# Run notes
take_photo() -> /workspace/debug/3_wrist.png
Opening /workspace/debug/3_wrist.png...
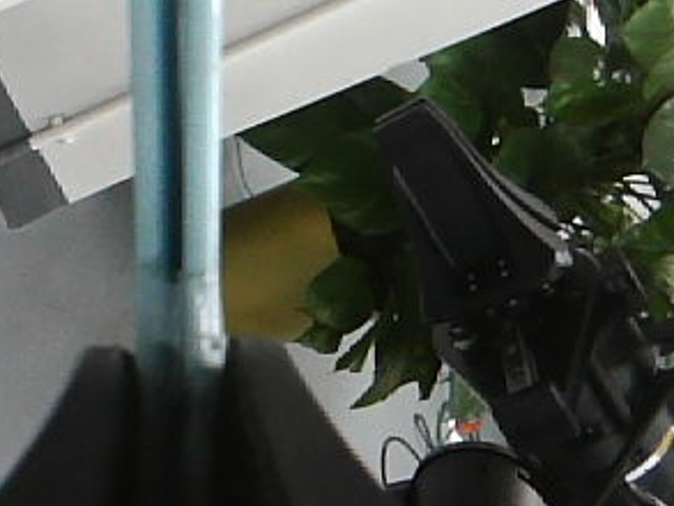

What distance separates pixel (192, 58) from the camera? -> Approximately 10.8 cm
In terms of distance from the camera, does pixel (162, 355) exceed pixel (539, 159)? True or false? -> False
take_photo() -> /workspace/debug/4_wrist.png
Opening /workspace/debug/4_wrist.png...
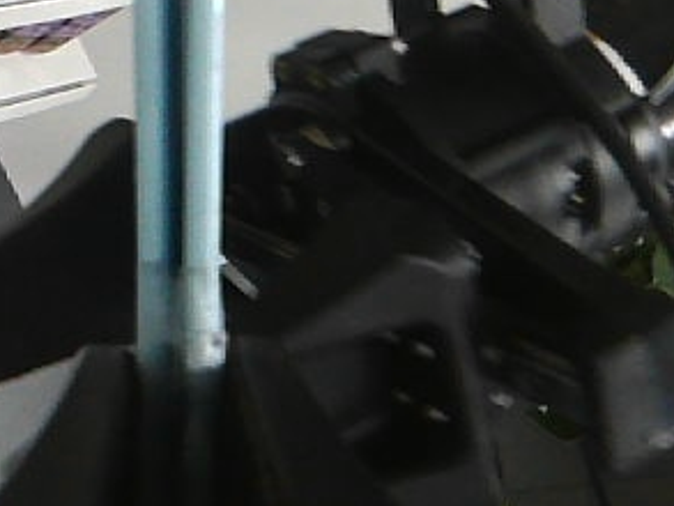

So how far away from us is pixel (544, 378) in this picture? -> Approximately 21.1 cm
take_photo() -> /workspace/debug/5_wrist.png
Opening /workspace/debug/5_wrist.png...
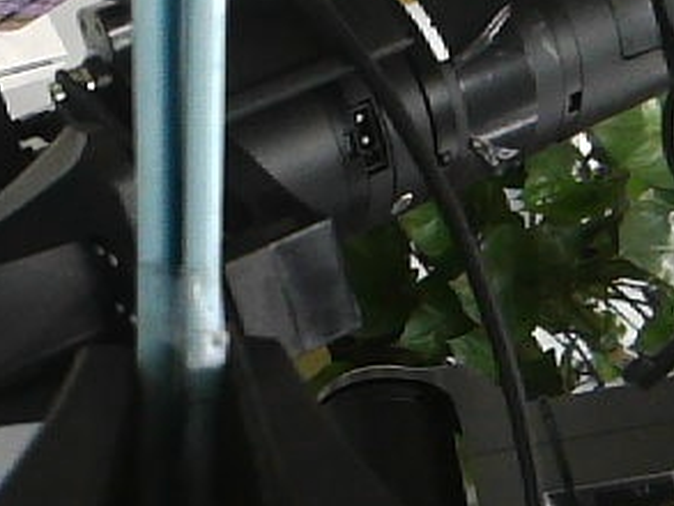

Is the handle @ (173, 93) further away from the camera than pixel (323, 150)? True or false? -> False
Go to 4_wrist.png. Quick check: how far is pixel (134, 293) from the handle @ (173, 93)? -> Approximately 12.8 cm
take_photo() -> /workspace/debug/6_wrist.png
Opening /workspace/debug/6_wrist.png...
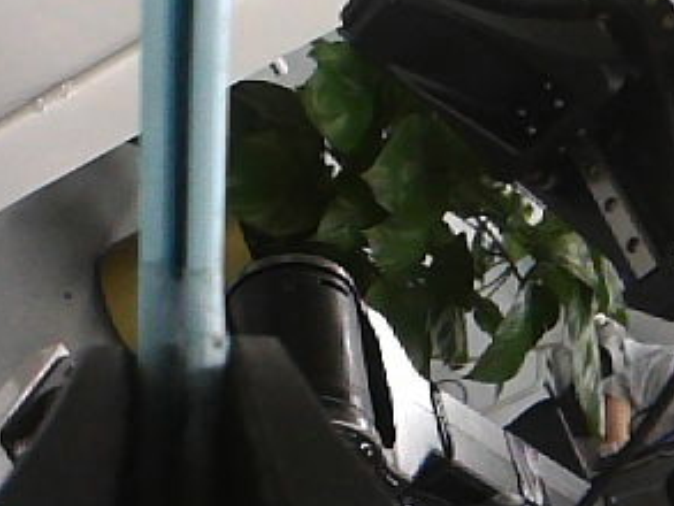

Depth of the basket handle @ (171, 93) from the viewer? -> Approximately 11.1 cm
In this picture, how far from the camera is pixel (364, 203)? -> Approximately 174.5 cm
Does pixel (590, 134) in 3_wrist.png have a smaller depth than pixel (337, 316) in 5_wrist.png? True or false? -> False
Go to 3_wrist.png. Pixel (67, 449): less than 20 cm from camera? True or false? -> True
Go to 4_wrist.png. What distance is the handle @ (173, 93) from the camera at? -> Approximately 11.0 cm
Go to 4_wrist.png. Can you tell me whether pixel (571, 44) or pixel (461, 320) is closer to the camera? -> Pixel (461, 320)
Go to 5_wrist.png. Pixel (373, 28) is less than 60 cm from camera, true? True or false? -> True
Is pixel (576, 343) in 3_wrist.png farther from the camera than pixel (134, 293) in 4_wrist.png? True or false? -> True
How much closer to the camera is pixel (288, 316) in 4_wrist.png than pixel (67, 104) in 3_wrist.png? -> 134.6 cm
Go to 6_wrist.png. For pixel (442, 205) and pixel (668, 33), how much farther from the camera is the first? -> Approximately 143.8 cm
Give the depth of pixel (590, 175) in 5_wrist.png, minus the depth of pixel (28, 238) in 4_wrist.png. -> 143.8 cm
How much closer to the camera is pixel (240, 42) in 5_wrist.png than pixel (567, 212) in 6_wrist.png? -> 12.6 cm
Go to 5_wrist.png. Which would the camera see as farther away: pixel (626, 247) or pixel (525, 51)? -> Pixel (626, 247)
